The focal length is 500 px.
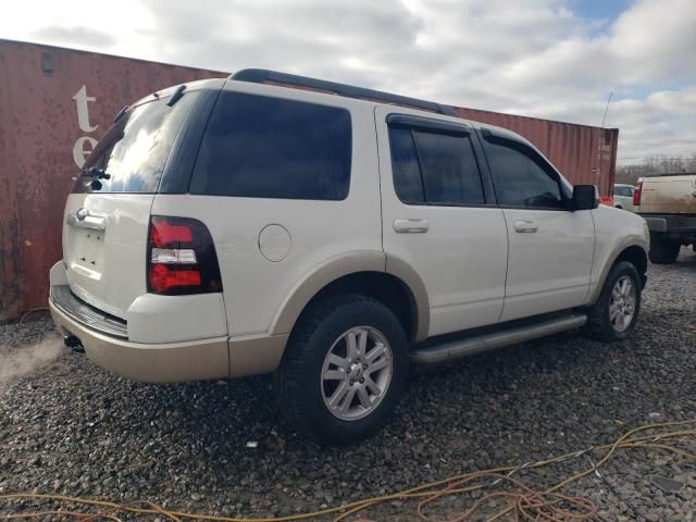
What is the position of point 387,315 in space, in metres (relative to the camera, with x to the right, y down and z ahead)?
(0.22, 0.30, 2.73)

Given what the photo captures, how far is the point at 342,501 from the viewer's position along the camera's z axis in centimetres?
227

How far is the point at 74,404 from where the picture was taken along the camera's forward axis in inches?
122

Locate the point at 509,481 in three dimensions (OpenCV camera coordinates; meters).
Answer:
(0.79, 1.07, 2.41)

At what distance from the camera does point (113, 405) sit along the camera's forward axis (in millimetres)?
3080

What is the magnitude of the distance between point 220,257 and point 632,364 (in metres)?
3.48

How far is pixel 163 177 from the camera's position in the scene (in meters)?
2.18

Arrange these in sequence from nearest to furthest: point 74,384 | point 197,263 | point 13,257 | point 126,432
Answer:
1. point 197,263
2. point 126,432
3. point 74,384
4. point 13,257

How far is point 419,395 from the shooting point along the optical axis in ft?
10.9

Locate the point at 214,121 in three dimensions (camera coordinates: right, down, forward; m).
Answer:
(-0.61, -0.64, 2.27)

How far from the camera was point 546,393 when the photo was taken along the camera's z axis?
11.3 feet

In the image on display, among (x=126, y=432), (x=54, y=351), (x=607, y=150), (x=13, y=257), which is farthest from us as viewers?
(x=607, y=150)

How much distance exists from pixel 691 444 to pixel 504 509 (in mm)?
1361

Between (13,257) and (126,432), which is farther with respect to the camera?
(13,257)

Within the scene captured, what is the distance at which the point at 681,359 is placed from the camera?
4.12 m

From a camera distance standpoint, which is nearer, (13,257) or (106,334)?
(106,334)

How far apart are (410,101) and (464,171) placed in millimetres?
654

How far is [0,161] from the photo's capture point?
4.67 metres

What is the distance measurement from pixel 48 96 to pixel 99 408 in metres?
3.30

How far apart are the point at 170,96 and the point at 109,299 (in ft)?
3.46

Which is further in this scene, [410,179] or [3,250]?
[3,250]

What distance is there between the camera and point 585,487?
7.80 ft

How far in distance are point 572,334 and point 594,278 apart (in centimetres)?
77
